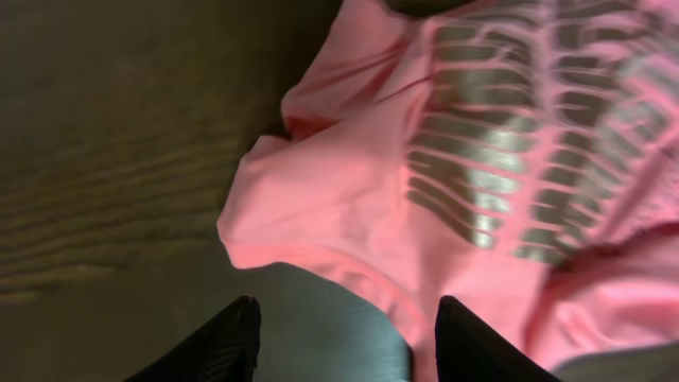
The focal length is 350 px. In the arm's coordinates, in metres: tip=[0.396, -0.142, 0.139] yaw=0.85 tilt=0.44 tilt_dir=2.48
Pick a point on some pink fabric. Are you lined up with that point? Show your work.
Pink fabric: pixel (477, 162)
Where the gripper would land: (347, 240)
Offset right in the picture ≈ 0.071 m
Offset up in the picture ≈ 0.049 m
Picture right, in the arm's axes = (cos(yaw), sin(yaw)) = (cos(0.85), sin(0.85)) = (0.660, 0.751)
Picture up, in the arm's axes = (-sin(yaw), cos(yaw)) = (-0.751, 0.660)
Move = offset right × picture right + offset up × picture up = 0.071 × (0.660, 0.751) + 0.049 × (-0.751, 0.660) = (0.010, 0.086) m
Target = tip + move = (0.396, -0.142) + (0.010, 0.086) = (0.406, -0.056) m
Length of the move = √(0.010² + 0.086²) = 0.087 m
Lined up (within 0.02 m)? 0.087 ≥ 0.02, so no
